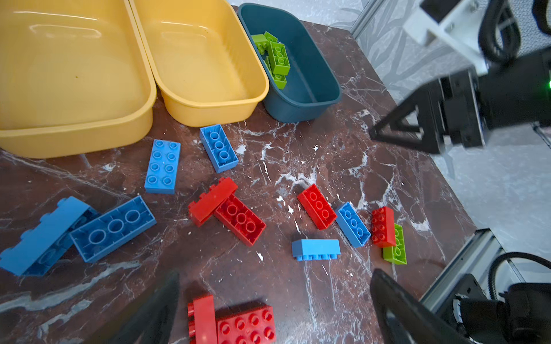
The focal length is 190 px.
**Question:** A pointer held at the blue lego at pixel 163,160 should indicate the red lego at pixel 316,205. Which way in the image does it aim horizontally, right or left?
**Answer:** right

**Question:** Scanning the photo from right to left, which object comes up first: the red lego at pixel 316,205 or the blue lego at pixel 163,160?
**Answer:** the red lego

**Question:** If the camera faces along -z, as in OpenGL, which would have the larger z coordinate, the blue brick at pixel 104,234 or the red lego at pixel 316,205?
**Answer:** the blue brick

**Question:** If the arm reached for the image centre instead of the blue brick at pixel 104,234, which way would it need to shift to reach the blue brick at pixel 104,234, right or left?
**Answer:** left

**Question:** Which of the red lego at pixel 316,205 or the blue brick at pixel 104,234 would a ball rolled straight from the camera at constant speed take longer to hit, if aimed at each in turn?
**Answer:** the red lego

